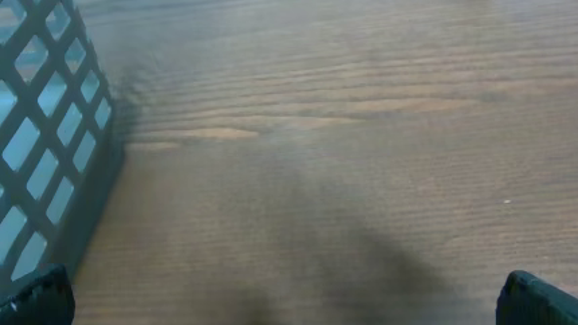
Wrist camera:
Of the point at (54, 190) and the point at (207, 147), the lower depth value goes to the point at (54, 190).
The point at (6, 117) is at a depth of 0.193 metres.
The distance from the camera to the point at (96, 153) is 0.274 metres.
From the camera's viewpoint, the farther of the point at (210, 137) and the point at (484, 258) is the point at (210, 137).
